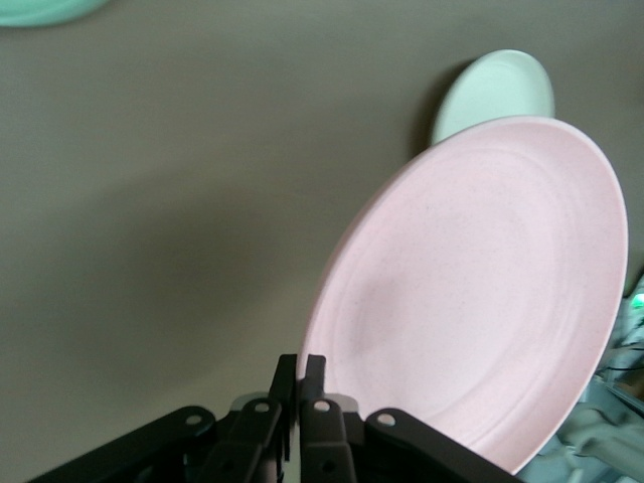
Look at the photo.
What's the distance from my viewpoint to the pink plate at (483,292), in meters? 0.198
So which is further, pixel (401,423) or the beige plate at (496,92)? beige plate at (496,92)
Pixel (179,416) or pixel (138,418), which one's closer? pixel (179,416)
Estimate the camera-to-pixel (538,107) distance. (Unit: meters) 0.514
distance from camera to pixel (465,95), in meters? 0.448
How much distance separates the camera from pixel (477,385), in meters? 0.217
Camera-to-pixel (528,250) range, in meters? 0.199
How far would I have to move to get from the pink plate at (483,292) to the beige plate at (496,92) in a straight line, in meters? 0.365
